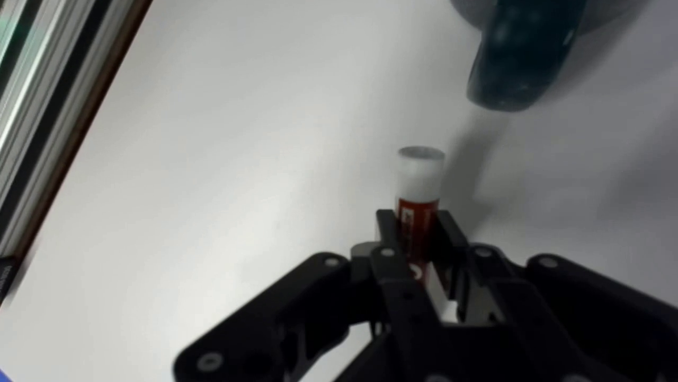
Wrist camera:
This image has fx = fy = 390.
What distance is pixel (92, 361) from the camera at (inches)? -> It's about 10.5 inches away.
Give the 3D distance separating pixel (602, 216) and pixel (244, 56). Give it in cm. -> About 20.2 centimetres, straight-line.
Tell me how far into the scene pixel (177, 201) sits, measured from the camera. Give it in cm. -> Somewhere near 24.0 centimetres.
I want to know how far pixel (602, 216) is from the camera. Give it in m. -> About 0.183 metres from the camera.
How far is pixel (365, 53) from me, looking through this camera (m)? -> Around 0.203 metres.
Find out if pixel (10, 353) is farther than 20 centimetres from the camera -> Yes
